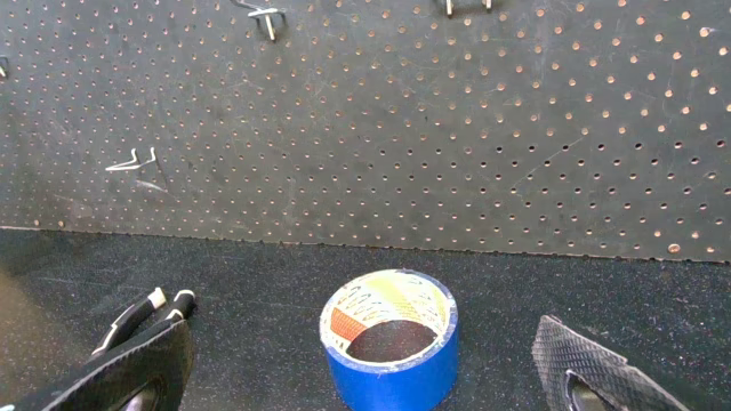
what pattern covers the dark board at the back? rows of small round holes
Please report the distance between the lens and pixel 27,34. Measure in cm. 41.4
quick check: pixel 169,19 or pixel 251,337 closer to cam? pixel 251,337
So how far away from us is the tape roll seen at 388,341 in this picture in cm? 28.1
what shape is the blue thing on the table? a hollow cylinder, like a ring
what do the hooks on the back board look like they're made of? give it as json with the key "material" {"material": "metal"}
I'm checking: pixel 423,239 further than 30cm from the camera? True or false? True
